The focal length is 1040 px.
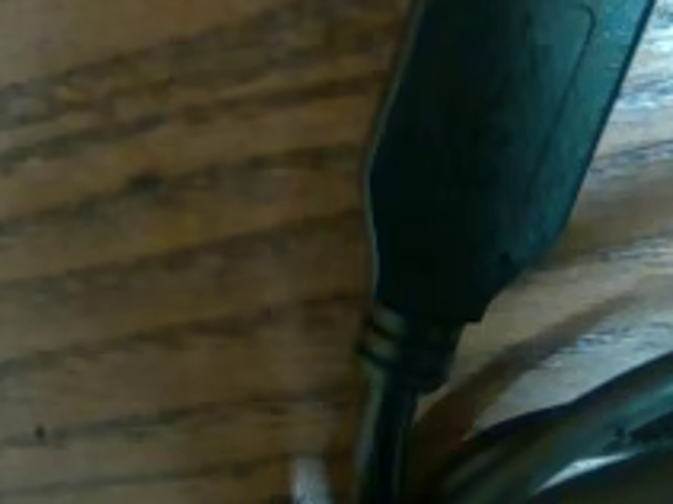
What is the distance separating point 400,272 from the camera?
8.1 centimetres

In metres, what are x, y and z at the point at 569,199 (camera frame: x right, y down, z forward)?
(0.018, -0.004, 0.079)

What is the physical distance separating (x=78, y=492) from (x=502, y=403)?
3.9 cm

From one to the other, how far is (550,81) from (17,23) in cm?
4.1

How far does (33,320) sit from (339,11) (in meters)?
0.037

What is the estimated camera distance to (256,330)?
0.292ft

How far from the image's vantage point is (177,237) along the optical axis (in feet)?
0.284

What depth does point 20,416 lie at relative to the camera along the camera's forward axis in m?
0.094

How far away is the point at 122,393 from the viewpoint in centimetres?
9.2

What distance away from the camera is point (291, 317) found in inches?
3.49

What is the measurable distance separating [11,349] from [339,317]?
0.029 meters

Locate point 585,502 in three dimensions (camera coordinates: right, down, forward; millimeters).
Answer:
(17, 18, 73)

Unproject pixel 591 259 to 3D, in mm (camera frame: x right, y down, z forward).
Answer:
(21, 1, 85)

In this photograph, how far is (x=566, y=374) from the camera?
0.292ft

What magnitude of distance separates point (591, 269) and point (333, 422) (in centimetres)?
2.6

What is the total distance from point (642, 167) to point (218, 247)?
0.035 meters

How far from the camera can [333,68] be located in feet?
0.265

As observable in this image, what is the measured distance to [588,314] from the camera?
0.087m
